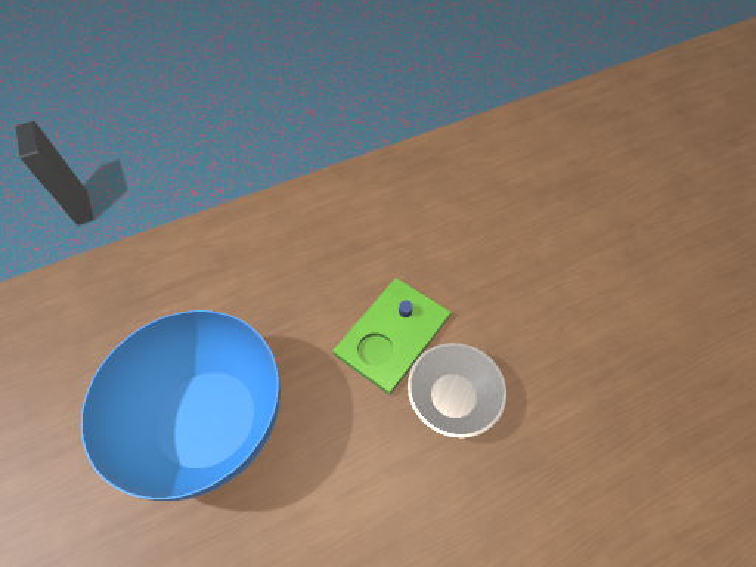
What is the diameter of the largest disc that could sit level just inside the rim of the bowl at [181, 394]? 16.0 centimeters
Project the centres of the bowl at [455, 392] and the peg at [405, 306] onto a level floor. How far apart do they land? 10.0 centimeters
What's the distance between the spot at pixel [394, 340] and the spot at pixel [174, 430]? 22.8 centimeters
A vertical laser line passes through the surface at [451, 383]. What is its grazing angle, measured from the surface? 89°
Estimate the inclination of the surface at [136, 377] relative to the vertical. 30°
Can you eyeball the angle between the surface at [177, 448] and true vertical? 90°
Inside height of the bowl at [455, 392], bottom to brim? 2.2 centimeters
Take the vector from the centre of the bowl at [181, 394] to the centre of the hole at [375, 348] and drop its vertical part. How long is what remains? 17.6 centimeters
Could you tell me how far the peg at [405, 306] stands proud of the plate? 1.2 centimeters
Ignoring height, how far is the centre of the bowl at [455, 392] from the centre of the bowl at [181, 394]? 24.0 centimeters
